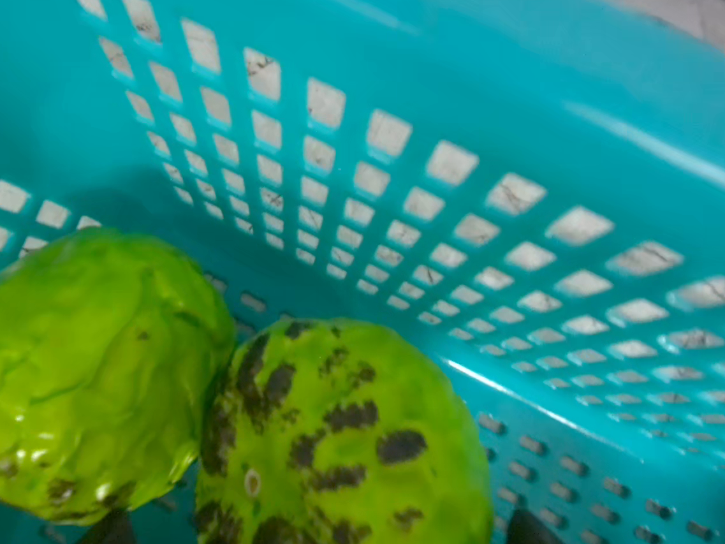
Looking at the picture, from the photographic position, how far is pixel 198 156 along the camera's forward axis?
10.1cm

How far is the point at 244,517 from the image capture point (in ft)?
0.26

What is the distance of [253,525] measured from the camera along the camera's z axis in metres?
0.08

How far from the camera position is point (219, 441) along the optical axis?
8.8 centimetres

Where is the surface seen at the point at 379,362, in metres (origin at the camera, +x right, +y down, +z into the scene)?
(0.003, 0.017, 0.085)

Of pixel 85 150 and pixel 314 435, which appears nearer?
pixel 314 435

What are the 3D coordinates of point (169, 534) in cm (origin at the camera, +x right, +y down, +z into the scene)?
(-6.5, 8.3, 13.4)

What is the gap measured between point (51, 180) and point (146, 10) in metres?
0.06

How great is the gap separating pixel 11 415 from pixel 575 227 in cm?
10.3

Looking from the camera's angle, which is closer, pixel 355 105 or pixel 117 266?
pixel 355 105

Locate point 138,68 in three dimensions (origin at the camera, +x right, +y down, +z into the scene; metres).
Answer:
(-0.042, -0.035, 0.075)

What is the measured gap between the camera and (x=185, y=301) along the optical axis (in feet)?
0.31

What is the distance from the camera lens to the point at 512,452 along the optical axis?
151mm

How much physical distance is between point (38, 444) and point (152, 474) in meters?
0.02

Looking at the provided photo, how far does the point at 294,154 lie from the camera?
8.2cm

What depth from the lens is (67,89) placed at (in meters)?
0.08

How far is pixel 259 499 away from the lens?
0.260ft

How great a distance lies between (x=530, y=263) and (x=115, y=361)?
0.08 metres

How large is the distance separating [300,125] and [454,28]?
0.099 ft

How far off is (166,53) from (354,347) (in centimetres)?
6.0
